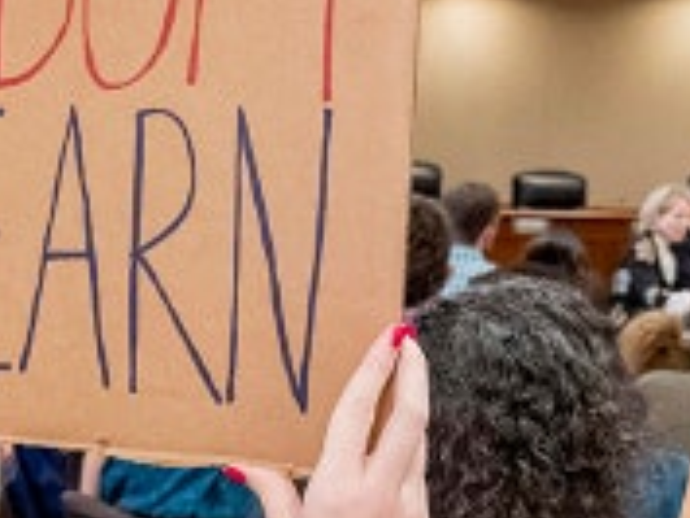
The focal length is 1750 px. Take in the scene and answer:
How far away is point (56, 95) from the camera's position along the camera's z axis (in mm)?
911

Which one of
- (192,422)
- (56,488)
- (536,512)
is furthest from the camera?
(56,488)

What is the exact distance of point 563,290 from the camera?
1.71m

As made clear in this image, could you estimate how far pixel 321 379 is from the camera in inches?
33.7

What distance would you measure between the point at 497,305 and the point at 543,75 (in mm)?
11677

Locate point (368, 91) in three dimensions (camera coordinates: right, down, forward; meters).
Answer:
(0.01, -0.08, 0.84)

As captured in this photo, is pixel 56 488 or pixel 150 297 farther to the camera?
pixel 56 488

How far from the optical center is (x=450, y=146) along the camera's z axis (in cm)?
1346

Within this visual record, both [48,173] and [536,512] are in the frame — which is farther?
[536,512]

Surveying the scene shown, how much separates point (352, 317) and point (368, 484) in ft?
0.42

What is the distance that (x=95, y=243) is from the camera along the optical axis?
0.90 metres

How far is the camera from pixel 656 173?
12950 millimetres

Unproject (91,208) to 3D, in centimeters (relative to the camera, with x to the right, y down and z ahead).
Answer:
(-13, -3, 90)

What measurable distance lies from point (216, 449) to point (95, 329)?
0.09 metres

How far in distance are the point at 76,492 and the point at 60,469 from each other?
0.37 ft

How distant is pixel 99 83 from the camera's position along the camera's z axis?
35.5 inches

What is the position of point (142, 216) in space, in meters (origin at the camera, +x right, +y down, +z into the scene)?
(-0.10, -0.02, 0.89)

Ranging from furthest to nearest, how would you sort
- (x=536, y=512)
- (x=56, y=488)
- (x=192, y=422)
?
1. (x=56, y=488)
2. (x=536, y=512)
3. (x=192, y=422)

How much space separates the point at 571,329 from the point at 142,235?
78 cm

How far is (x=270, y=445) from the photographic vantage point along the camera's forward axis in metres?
0.87

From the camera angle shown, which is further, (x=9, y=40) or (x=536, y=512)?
(x=536, y=512)

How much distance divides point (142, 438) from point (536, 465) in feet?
2.28

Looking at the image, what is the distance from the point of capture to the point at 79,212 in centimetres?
91
